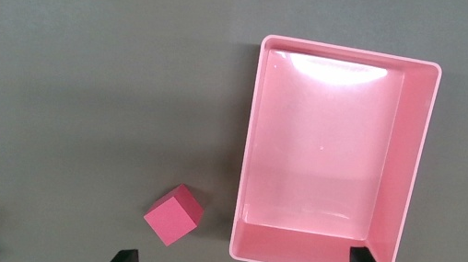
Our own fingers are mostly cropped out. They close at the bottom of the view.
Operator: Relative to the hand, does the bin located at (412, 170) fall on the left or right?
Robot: right
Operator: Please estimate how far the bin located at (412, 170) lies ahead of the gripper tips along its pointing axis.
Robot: 32.8 centimeters
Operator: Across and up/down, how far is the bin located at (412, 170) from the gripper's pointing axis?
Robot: right: 21.5 centimeters and down: 4.3 centimeters
